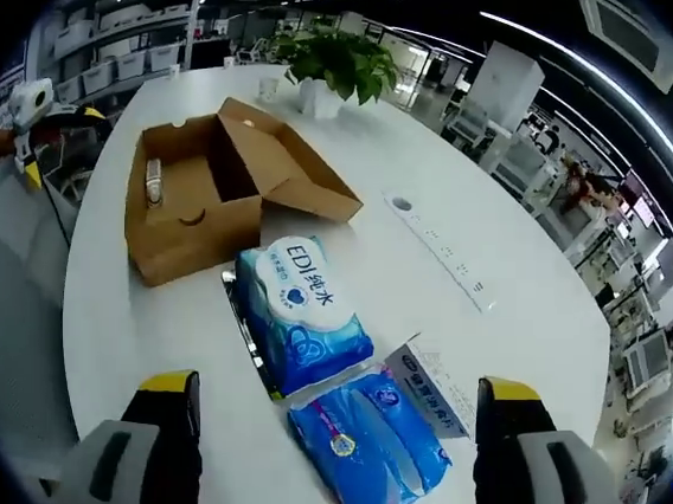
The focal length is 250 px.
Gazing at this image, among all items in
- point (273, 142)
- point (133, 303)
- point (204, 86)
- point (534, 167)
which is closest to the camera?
point (133, 303)

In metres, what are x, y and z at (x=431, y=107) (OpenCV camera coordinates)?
(2.033, -3.150, 4.466)

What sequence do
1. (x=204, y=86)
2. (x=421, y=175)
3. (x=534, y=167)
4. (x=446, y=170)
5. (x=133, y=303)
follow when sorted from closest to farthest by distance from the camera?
(x=133, y=303), (x=421, y=175), (x=446, y=170), (x=204, y=86), (x=534, y=167)

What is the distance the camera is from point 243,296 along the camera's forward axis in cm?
24.4

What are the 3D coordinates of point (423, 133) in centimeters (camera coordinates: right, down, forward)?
(35.1, -48.8, 89.5)

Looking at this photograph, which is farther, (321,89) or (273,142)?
(321,89)

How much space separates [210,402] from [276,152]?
0.40 m

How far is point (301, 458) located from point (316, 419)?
5.9 centimetres

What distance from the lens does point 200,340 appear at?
8.71 inches

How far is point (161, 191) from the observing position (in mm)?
324

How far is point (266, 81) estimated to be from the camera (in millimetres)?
673

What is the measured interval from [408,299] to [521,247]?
0.43m

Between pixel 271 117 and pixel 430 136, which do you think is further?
pixel 430 136

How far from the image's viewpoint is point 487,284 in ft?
1.27

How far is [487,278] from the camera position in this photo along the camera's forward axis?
1.304ft

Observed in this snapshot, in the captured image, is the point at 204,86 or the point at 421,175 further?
the point at 204,86

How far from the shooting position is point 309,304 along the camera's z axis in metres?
0.20

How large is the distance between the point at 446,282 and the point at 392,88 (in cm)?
58.5

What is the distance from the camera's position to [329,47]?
49.4 centimetres

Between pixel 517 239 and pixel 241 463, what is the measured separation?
71.8 cm

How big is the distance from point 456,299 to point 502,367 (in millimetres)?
132

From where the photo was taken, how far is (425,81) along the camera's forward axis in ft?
15.71

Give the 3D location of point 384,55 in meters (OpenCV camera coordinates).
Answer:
(0.129, -0.547, 0.524)
